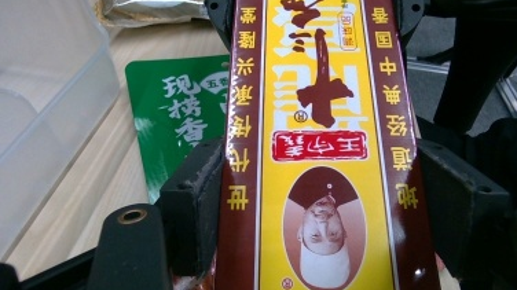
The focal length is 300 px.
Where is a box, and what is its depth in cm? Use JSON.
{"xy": [316, 145], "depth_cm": 8.1}
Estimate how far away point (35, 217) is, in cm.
17.5
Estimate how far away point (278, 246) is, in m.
0.071
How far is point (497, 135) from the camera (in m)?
0.312
